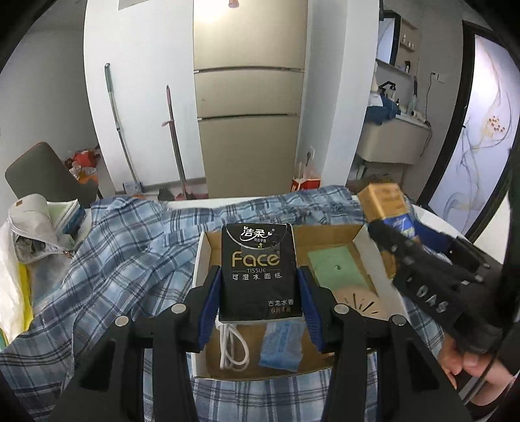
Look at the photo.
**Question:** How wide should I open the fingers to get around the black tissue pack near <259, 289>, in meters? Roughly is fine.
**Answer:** 0.04 meters

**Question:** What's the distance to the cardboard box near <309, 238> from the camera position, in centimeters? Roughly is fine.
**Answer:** 28 centimeters

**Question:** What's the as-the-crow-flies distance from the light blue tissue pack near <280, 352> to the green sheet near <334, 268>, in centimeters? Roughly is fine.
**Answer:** 14 centimeters

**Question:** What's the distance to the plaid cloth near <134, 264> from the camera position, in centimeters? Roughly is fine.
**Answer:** 24 centimeters

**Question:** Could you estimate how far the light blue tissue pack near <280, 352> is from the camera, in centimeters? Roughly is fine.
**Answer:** 16 centimeters

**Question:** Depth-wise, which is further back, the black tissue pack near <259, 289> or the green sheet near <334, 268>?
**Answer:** the green sheet

